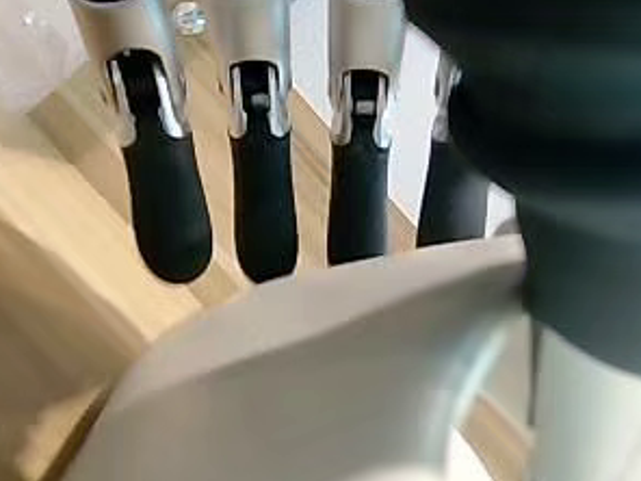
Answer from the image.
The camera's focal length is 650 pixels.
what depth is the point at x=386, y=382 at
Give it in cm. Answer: Roughly 6.2 cm
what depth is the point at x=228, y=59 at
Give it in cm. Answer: Roughly 13.7 cm
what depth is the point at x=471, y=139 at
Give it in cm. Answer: Roughly 5.4 cm
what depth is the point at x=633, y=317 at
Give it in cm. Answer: Roughly 5.3 cm
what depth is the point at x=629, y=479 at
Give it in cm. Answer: Roughly 6.2 cm
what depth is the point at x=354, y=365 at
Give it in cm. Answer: Roughly 6.5 cm
